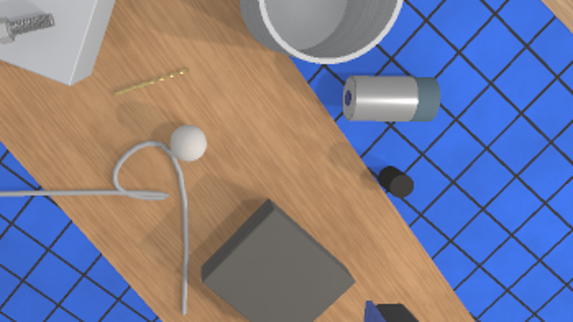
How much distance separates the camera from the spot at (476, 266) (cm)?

48.7cm

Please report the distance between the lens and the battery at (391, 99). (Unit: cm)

40.1cm

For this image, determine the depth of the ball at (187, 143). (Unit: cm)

38.5cm

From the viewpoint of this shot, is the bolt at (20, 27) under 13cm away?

no

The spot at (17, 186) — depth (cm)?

39.6cm

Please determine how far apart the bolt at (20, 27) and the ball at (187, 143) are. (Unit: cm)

14.1cm

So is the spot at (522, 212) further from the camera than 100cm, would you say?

no

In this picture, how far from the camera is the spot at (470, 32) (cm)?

43.4cm

